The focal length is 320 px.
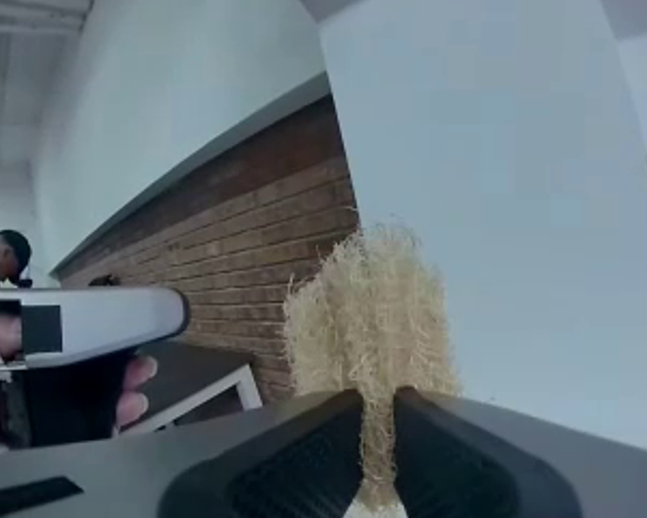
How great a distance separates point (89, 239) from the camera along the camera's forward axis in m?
2.026

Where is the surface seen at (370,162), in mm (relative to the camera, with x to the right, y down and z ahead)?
(69, -146, 472)

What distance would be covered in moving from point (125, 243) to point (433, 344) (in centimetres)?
207.4

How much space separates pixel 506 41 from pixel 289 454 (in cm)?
45.0

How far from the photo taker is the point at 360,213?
507 mm

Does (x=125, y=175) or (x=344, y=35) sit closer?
(x=344, y=35)

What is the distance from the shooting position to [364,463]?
0.109m

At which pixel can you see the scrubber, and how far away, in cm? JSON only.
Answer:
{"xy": [366, 317], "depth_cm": 11.3}

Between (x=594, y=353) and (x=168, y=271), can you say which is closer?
(x=594, y=353)

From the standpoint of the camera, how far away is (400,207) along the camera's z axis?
1.493ft

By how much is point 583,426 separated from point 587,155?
1.197ft

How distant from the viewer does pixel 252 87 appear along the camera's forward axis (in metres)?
0.682

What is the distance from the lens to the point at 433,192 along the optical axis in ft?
1.370

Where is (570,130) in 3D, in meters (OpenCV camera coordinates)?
(0.278, -0.145, 0.285)

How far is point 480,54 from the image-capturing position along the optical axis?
0.330 metres

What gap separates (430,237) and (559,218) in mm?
174

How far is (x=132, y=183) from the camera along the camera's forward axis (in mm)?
1221

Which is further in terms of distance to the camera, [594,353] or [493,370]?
[493,370]
